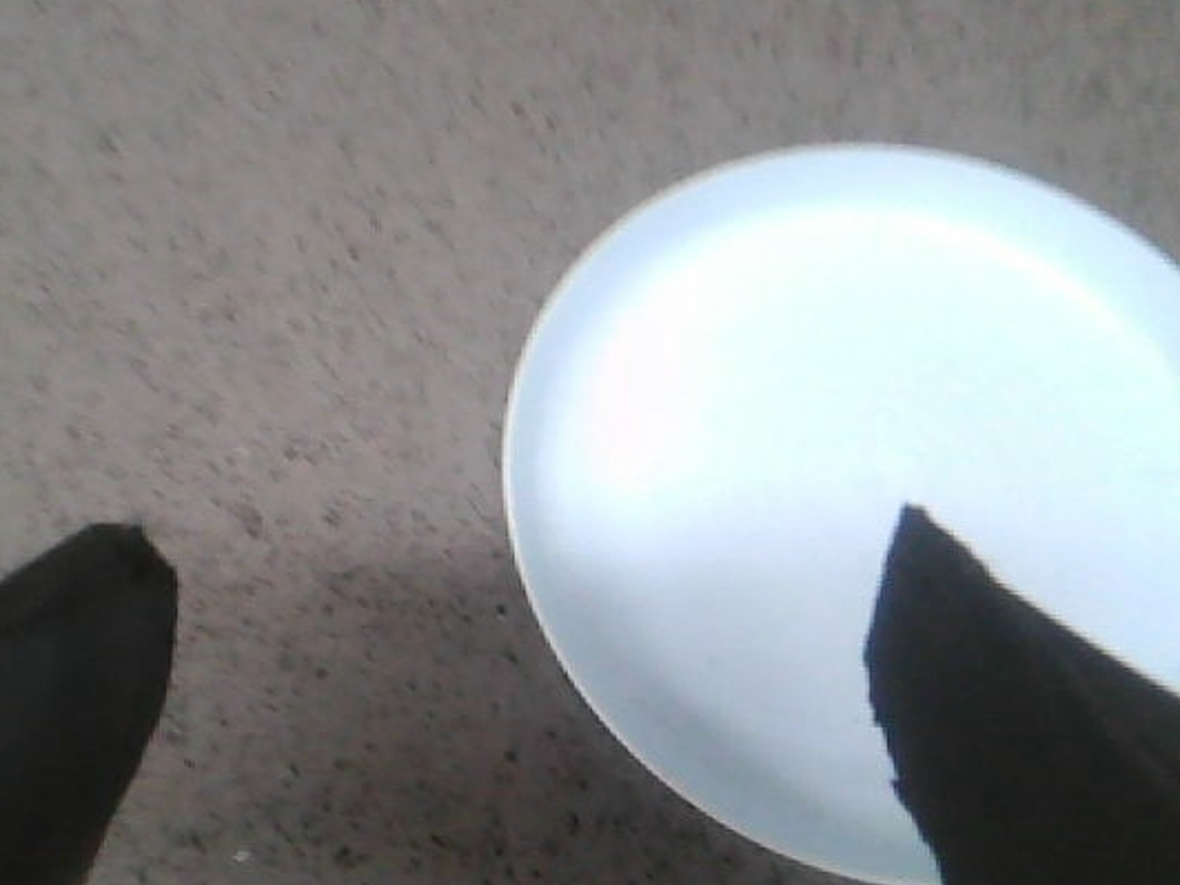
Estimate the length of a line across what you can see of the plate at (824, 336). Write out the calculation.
True size: about 17.4 cm
Edge pixels: (867, 147), (867, 879)
Apparent size = 879 - 147 = 732 px
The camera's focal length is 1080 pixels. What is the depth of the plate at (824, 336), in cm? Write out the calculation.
Distance from the camera = focal length * true size / apparent size = 1080 * 17.4 / 732 = 25.7 cm
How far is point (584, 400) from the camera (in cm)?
27.2
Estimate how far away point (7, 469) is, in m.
0.274
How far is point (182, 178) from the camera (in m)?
0.313
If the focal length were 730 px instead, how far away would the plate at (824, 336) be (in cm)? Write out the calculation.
Distance from the camera = focal length * true size / apparent size = 730 * 17.4 / 732 = 17.4 cm
